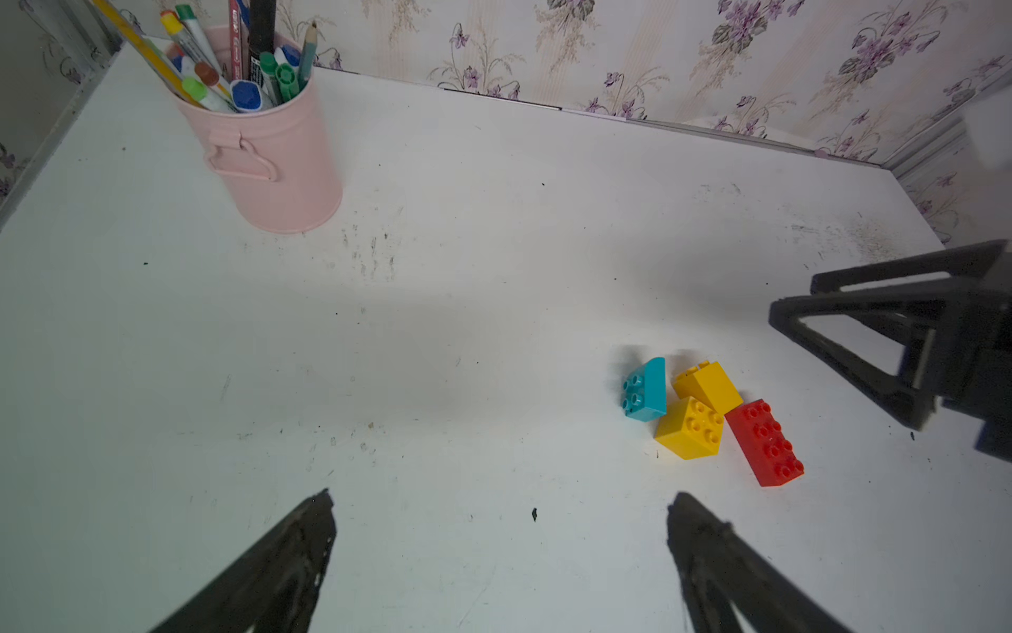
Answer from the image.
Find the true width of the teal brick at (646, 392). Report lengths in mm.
36 millimetres

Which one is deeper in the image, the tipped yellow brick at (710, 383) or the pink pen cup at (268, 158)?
the tipped yellow brick

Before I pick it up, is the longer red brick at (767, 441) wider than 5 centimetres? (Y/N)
N

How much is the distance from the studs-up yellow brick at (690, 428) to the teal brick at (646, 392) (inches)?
1.6 inches

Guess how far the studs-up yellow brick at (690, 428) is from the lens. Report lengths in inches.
11.1 inches

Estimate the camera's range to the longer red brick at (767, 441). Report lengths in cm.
31.5 centimetres

